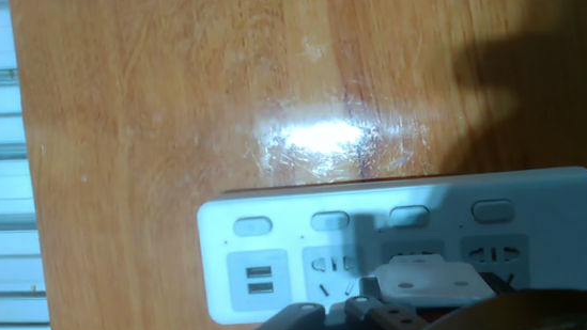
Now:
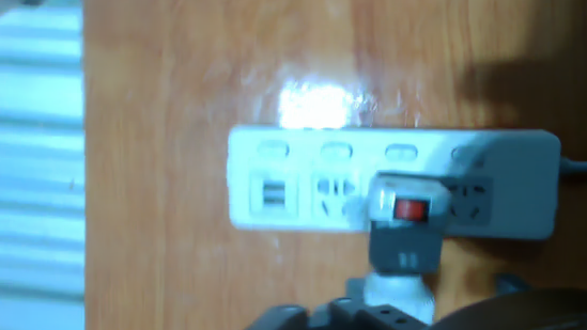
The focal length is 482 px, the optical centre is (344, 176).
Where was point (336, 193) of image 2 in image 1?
[335, 270]
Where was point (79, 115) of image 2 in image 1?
[32, 210]
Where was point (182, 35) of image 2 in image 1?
[138, 102]
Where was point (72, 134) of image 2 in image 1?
[24, 229]
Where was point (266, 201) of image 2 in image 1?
[251, 288]
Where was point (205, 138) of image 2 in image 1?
[178, 217]
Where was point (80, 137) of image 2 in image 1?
[34, 231]
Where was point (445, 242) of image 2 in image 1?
hidden
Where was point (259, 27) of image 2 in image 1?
[226, 82]
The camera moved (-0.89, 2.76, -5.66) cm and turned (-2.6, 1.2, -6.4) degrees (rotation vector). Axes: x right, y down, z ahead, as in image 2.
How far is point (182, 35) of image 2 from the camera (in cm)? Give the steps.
Same point in image 1: (138, 102)
Lens distortion: small
With the camera's turn undone = (138, 102) rotated by (2.6, -1.2, 6.4) degrees = (135, 55)
Disparity in x = 135 − 182 = -47 px
Pixels from centre = 135 − 344 = -209 px
Depth = (focal length × move right − pixels from centre × move ahead) / disparity = (482 × (-0.89) − (-209) × (-5.66)) / (-47) = (-428.98 − 1182.94) / (-47) = -1611.92 / (-47) = 34.3 cm
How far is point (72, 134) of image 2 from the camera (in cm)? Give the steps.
Same point in image 1: (24, 229)
Lens distortion: small
With the camera's turn undone = (24, 229) rotated by (2.6, -1.2, 6.4) degrees = (7, 171)
Disparity in x = 7 − 72 = -65 px
Pixels from centre = 7 − 344 = -337 px
Depth = (focal length × move right − pixels from centre × move ahead) / disparity = (482 × (-0.89) − (-337) × (-5.66)) / (-65) = (-428.98 − 1907.42) / (-65) = -2336.4 / (-65) = 35.9 cm
